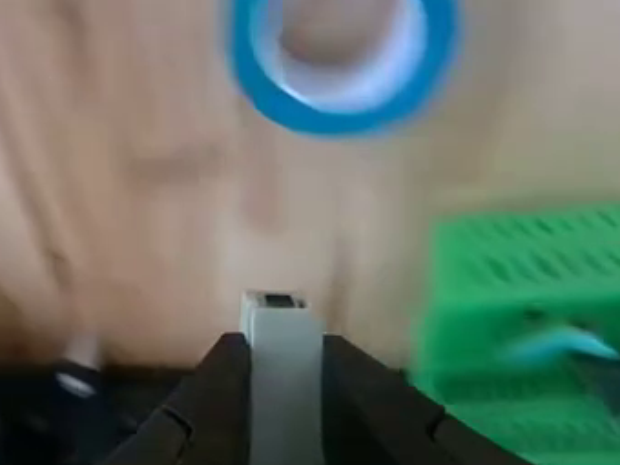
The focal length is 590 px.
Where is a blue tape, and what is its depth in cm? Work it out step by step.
Position in the image: (270, 93)
Endpoints: (232, 36), (454, 36)
Size in the image = 454 - 232 = 222 px
Physical size ~ 5.9 cm
Distance from the camera = focal length * physical size / size in the image = 590 * 5.9 / 222 = 15.7 cm
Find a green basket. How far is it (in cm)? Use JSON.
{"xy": [578, 267], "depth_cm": 18.4}
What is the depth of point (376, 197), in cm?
22.0
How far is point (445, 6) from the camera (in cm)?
14.9
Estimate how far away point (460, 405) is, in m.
0.262
